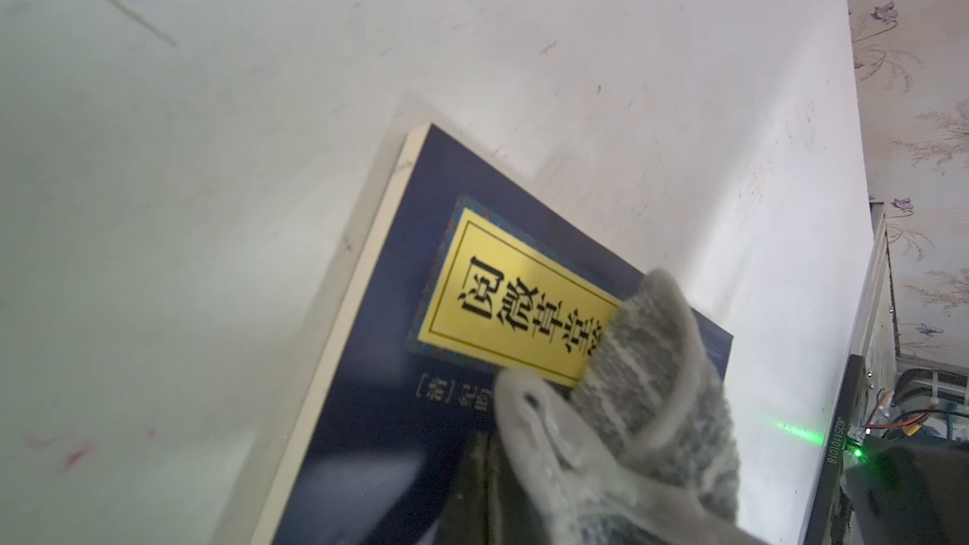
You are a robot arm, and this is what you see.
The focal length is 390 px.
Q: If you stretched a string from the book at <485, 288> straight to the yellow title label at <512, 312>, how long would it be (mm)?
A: 11 mm
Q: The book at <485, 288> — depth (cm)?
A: 9.9 cm
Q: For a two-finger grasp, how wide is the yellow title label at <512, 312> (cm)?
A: 3.0 cm
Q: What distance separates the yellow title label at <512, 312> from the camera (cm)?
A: 10.4 cm
